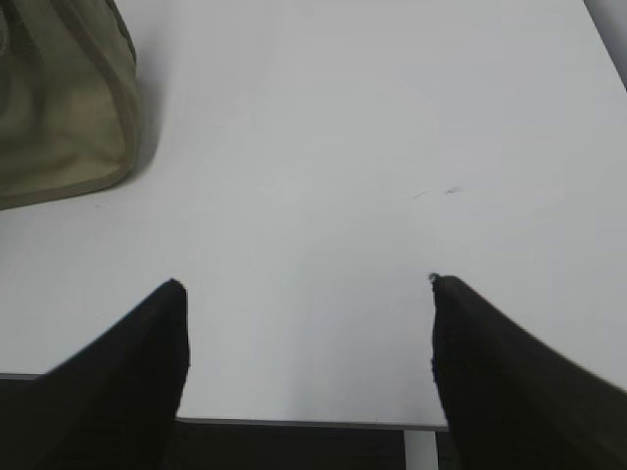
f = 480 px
How far back from the lens is the spot at pixel [544, 279]? (in mm) A rough figure will do. Format: JSON Answer: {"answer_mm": 349}
Check if the spot at pixel [459, 236] is closer to camera than the spot at pixel [72, 439]. Format: JSON Answer: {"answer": false}
Where along the depth axis is the spot at pixel [280, 324], counting from the camera? (in mm) A rough figure will do. Format: JSON Answer: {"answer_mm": 336}
Please tell me the depth of the spot at pixel [431, 237] as seen from the camera. (in mm) A rough figure will do. Format: JSON Answer: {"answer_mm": 369}
